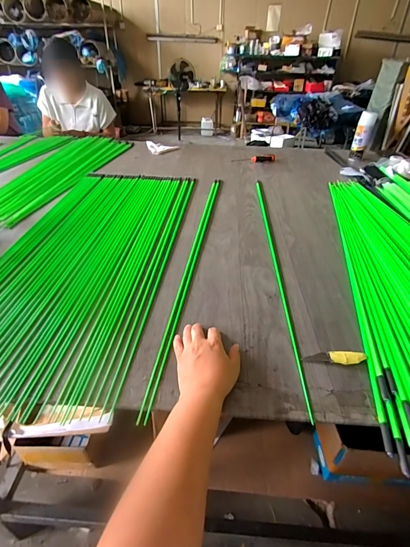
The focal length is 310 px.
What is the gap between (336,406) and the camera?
426 mm

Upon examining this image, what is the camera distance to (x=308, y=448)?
99.2cm

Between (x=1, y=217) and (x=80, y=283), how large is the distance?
0.431 m

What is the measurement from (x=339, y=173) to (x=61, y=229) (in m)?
1.049

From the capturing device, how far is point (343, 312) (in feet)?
1.923

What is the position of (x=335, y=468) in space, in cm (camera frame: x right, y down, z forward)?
(37.1, 55.5, 87.9)

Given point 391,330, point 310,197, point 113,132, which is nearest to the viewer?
point 391,330

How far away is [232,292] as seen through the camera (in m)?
0.632

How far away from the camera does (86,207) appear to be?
0.921m

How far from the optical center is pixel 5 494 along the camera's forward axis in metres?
0.862

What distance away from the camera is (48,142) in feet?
4.930

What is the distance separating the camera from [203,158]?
1.364 metres

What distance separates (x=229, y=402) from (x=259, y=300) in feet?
0.783

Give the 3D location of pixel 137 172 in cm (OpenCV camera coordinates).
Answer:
(-26.4, -39.3, 119.3)

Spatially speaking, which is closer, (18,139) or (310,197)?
(310,197)

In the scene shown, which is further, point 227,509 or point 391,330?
point 227,509

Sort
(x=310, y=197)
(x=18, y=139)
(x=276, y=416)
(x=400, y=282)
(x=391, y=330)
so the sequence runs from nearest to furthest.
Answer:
(x=276, y=416)
(x=391, y=330)
(x=400, y=282)
(x=310, y=197)
(x=18, y=139)

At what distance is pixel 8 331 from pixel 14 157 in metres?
1.126

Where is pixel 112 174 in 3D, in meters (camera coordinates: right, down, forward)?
(-0.350, -0.373, 1.160)

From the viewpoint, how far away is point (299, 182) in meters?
1.160

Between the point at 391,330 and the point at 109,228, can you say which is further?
the point at 109,228

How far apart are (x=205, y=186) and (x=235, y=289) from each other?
1.912 feet

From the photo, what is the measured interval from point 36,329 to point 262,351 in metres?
0.391
